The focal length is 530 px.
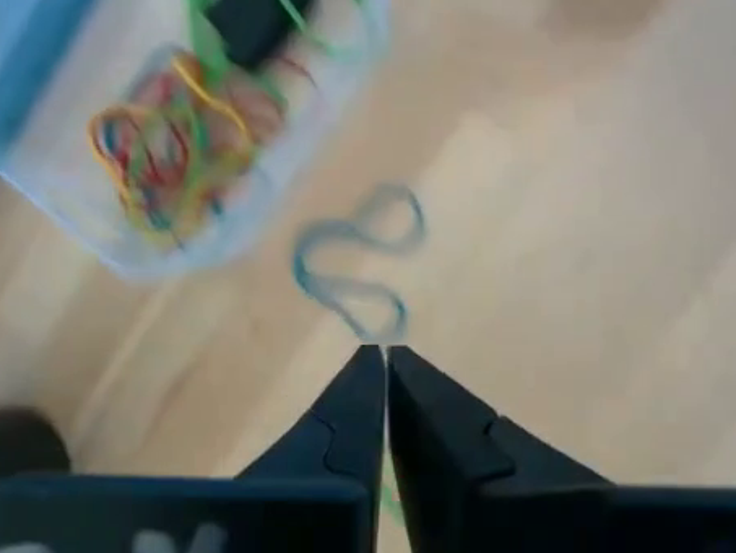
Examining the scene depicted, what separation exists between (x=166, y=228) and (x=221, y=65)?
0.101 m

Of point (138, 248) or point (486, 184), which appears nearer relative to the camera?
point (486, 184)

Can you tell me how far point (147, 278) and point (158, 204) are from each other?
45 millimetres

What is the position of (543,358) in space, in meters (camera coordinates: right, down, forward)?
(0.087, 0.041, 0.273)

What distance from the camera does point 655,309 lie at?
0.266 metres

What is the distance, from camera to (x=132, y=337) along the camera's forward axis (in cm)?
30.6

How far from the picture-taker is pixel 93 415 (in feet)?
1.010

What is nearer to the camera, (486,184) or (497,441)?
(497,441)

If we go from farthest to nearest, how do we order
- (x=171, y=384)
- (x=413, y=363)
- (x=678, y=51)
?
1. (x=171, y=384)
2. (x=678, y=51)
3. (x=413, y=363)

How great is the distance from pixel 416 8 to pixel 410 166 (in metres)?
0.086

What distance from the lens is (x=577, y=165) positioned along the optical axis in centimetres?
27.3

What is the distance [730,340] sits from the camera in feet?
0.857

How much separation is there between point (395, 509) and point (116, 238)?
22.6cm

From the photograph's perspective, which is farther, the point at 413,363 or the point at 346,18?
the point at 346,18

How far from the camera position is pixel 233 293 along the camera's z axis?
29.7cm

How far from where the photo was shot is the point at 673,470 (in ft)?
0.862

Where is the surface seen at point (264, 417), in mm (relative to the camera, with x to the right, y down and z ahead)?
(-59, 79, 292)

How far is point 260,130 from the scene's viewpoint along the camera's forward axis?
0.297 meters

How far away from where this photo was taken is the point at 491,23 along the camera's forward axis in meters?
0.281

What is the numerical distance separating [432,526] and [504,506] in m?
0.026

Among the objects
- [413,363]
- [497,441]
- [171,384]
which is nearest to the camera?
[497,441]

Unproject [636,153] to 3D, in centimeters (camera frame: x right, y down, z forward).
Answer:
(13.0, -6.0, 27.0)

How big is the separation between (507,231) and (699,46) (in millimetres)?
124
